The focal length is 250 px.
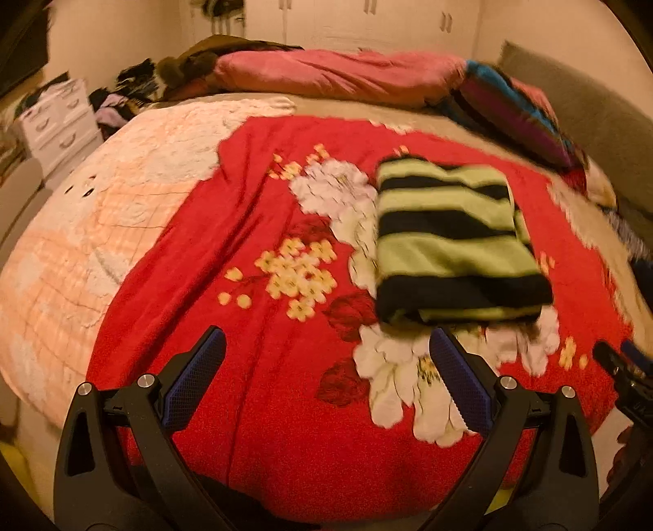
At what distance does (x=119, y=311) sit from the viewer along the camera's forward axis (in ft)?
0.63

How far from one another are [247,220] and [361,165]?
218 millimetres

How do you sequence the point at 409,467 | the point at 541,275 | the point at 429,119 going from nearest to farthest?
1. the point at 409,467
2. the point at 541,275
3. the point at 429,119

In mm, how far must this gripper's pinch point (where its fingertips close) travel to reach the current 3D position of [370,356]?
100

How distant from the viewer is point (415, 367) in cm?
20.1

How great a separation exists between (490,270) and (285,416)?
227 millimetres

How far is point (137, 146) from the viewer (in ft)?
1.55

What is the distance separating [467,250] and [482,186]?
0.426ft

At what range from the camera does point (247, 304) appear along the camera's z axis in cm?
22.8

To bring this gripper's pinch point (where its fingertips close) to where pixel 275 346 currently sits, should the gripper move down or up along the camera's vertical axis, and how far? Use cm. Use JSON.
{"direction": "down", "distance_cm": 4.0}

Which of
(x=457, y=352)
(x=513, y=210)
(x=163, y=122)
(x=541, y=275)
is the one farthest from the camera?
(x=163, y=122)

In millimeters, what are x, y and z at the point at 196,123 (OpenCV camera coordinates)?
(-354, -374, 548)

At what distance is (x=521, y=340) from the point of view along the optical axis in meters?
0.20

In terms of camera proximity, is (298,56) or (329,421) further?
(298,56)

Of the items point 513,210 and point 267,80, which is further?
point 267,80

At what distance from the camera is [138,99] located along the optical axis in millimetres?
1241

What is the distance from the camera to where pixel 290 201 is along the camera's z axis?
336 mm

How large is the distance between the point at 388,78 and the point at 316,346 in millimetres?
842

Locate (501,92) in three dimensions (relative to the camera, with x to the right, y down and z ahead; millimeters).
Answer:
(532, -512, 494)

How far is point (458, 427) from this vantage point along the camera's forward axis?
16.1 centimetres

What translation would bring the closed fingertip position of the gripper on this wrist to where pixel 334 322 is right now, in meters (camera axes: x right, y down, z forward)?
(0.008, 0.023, 0.097)

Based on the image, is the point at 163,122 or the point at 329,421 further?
the point at 163,122

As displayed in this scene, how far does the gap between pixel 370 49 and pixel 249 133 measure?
93.14 inches

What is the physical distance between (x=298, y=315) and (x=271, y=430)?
0.356 feet

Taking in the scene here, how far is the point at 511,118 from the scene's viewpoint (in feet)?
1.78

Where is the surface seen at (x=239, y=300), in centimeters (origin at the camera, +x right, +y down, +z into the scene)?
(-8.4, 3.8, 22.9)

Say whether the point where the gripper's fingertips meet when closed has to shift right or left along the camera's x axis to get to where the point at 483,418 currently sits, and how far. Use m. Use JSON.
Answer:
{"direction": "right", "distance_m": 0.050}
